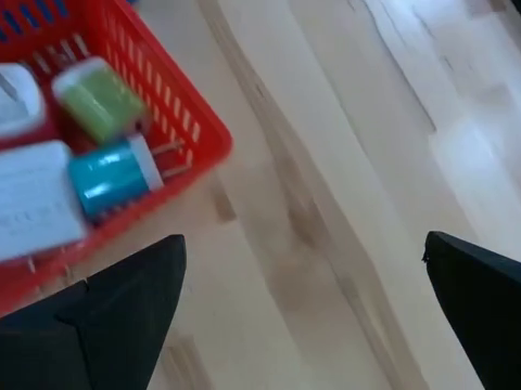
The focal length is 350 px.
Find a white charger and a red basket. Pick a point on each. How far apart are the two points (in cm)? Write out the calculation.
White charger: pixel (29, 204), depth: about 14.9 cm
Red basket: pixel (23, 31), depth: about 15.8 cm
Offset across the image: about 7.8 cm
Depth offset = 15.8 - 14.9 = 0.9 cm
Total distance = sqrt(offset across the image^2 + depth offset^2) = sqrt(7.8^2 + 0.9^2) = 7.9 cm
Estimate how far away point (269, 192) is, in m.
0.200
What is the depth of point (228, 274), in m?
0.184
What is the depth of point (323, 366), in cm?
18.4
